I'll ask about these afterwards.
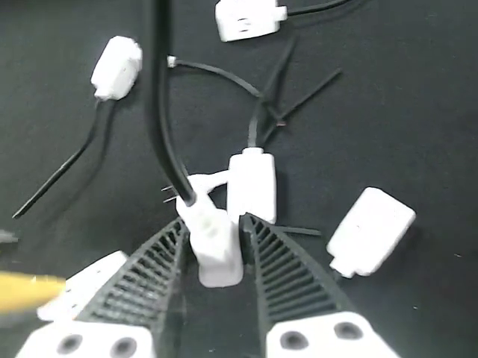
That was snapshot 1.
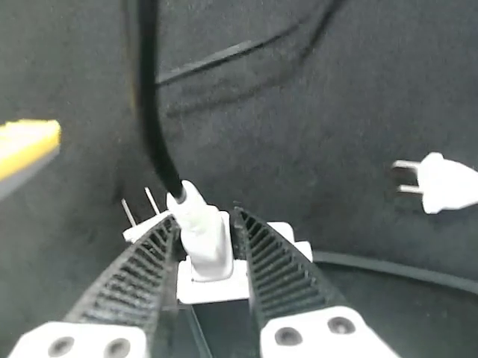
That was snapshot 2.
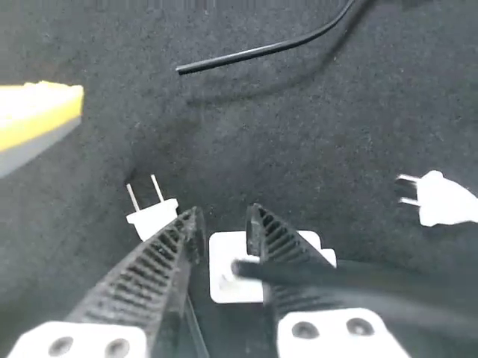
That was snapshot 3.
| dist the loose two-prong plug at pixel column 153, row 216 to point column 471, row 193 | 15 cm |
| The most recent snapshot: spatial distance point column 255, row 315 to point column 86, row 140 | 12 cm |
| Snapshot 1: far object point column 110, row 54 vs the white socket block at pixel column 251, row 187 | Point column 110, row 54 |
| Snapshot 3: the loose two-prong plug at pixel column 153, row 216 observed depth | 17 cm |
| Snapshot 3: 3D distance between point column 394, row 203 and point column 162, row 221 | 11 cm |
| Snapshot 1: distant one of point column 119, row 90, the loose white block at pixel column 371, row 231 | Point column 119, row 90 |
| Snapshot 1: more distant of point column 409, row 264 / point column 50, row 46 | Point column 50, row 46 |
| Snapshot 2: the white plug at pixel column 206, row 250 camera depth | 11 cm |
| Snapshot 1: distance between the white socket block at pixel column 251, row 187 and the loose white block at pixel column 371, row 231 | 8 cm |
